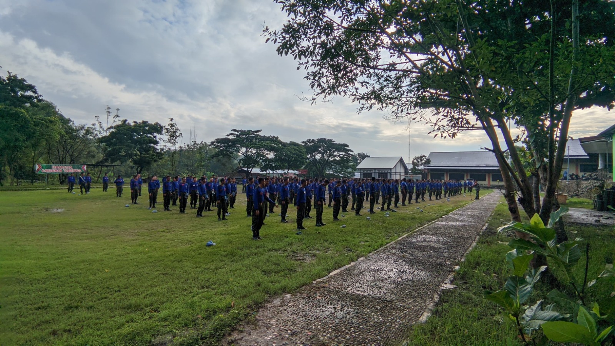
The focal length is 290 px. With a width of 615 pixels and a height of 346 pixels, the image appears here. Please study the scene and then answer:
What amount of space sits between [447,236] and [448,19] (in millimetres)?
6653

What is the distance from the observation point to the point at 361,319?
3.67m

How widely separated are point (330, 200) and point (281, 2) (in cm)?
1358

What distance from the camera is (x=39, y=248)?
6.98 m

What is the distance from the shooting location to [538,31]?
601cm

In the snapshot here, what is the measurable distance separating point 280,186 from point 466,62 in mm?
11380

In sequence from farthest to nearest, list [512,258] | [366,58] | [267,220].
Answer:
[267,220] → [366,58] → [512,258]

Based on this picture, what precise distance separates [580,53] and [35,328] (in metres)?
6.76

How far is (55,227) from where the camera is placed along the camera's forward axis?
973cm

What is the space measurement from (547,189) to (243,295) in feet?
15.5

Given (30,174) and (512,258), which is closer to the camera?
(512,258)

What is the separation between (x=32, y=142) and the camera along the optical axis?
2598 centimetres

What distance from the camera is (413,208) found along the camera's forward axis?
1755 centimetres

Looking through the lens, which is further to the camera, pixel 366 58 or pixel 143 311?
pixel 366 58

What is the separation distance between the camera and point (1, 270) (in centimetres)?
425

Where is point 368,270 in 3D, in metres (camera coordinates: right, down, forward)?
(1.18, 1.90, 5.60)

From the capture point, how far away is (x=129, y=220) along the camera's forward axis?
11461mm

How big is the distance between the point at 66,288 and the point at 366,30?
6526 millimetres

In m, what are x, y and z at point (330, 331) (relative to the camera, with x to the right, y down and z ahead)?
(0.27, 1.87, 3.38)

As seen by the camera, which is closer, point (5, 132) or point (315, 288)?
point (315, 288)

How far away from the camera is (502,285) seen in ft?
15.5

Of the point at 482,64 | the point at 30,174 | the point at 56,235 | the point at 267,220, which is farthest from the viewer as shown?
the point at 30,174

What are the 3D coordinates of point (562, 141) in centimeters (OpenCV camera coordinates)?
(322, -40, 364)
